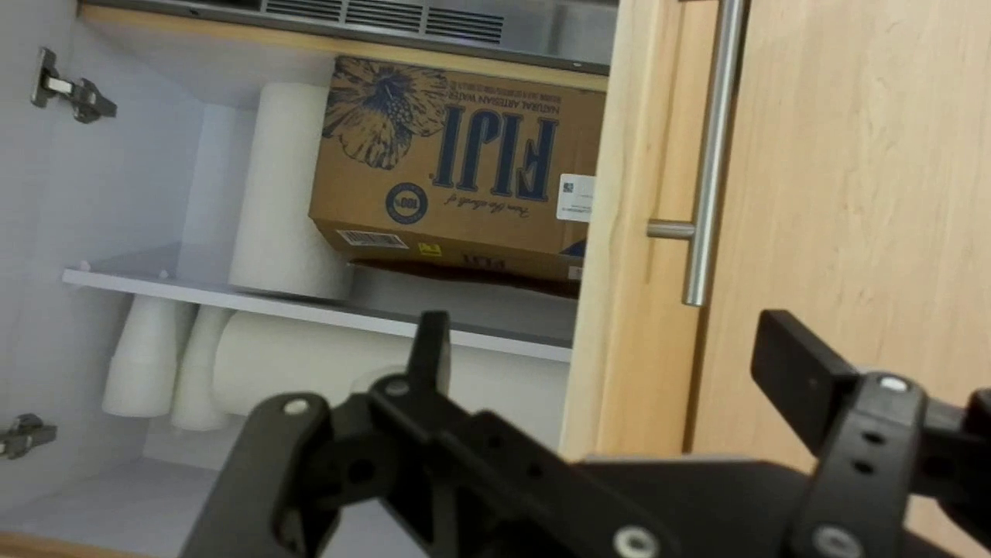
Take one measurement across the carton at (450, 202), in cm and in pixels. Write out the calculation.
Actual span ≈ 26.2 cm
Edge pixels: (440, 276), (469, 75)
Span in the image = √((469 - 440)² + (276 - 75)²) = 203 px
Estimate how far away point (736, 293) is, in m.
0.584
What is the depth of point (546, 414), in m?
0.670
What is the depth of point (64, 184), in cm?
64.4
